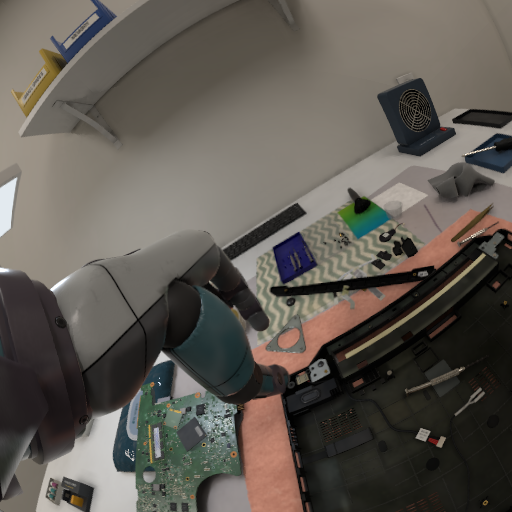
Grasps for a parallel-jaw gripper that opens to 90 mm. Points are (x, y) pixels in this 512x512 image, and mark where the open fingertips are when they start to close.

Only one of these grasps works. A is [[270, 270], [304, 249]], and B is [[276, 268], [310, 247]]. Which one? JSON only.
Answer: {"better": "B", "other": "slips"}

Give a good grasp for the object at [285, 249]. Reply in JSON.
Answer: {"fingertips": [[274, 268], [312, 245]]}

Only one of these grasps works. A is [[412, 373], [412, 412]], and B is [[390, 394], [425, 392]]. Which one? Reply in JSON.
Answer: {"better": "A", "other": "finger_hits_object"}

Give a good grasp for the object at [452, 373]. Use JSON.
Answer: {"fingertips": [[419, 370], [429, 403]]}

